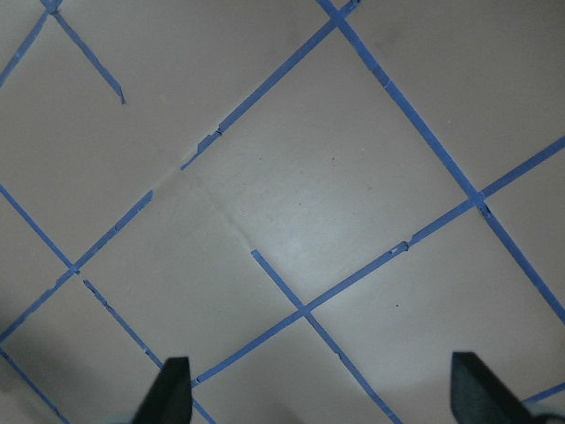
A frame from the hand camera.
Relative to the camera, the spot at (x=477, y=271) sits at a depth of 483 millimeters.
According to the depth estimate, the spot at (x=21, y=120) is 566 millimeters from the camera.
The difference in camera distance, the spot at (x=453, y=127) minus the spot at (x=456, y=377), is 303 millimeters.
